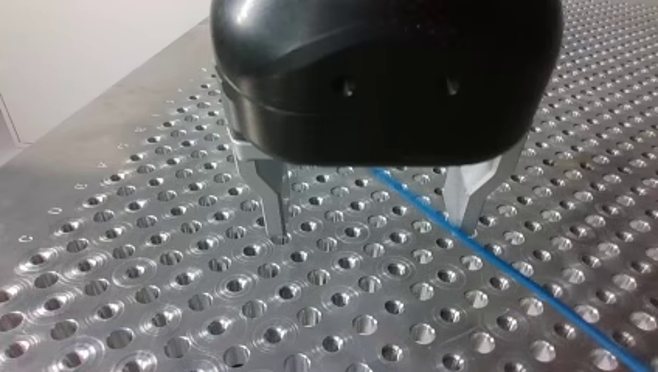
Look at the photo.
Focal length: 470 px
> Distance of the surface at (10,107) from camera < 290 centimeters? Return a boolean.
true
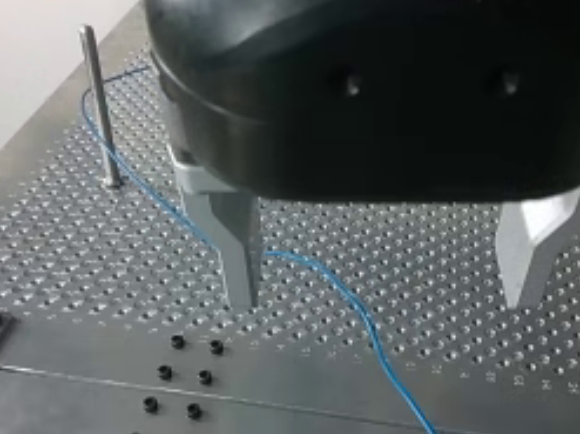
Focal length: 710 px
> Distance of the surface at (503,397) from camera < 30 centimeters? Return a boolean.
false
